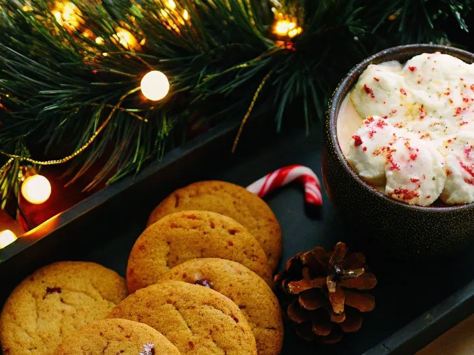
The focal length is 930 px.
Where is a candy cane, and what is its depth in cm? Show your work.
Location: (286, 179)
Endpoints: (246, 187), (319, 184)
Apparent span = sqrt((319 - 246)**2 + (187 - 184)**2) = 73 px
Physical span ~ 3.8 cm
Depth = focal length * physical span / apparent span = 930 * 3.8 / 73 = 48.4 cm
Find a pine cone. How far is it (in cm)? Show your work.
Location: (327, 293)
Endpoints: (308, 340), (345, 245)
Apparent span = sqrt((345 - 308)**2 + (340 - 245)**2) = 102 px
Physical span ~ 4.8 cm
Depth = focal length * physical span / apparent span = 930 * 4.8 / 102 = 43.8 cm
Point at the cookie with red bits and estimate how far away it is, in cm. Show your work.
Location: (191, 245)
Endpoints: (129, 254), (255, 240)
Apparent span = sqrt((255 - 129)**2 + (254 - 240)**2) = 127 px
Physical span ~ 6.2 cm
Depth = focal length * physical span / apparent span = 930 * 6.2 / 127 = 45.4 cm
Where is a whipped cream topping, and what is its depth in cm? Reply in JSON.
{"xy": [429, 130], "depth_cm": 40.7}
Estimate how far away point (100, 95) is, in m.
0.469
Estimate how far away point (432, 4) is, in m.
0.470
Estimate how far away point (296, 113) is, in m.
0.494
